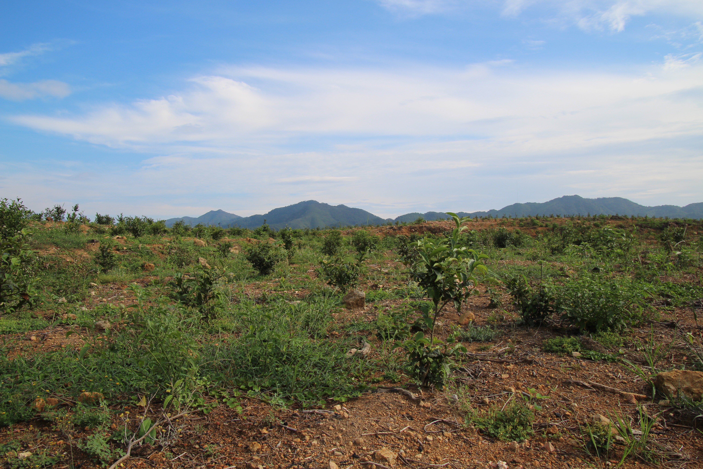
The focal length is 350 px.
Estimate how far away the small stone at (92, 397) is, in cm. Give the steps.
Edge pixels: (77, 397), (103, 398)
Physical size ≈ 19.6 cm
Apparent size = √((103 − 77)² + (398 − 397)²) = 26 px
Depth = focal length × physical size / apparent size = 350 × 19.6 / 26 = 263.8 cm
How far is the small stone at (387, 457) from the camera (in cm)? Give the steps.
Edge pixels: (374, 451), (395, 458)
Physical size ≈ 14.6 cm
Apparent size = √((395 − 374)² + (458 − 451)²) = 22 px
Depth = focal length × physical size / apparent size = 350 × 14.6 / 22 = 232.3 cm
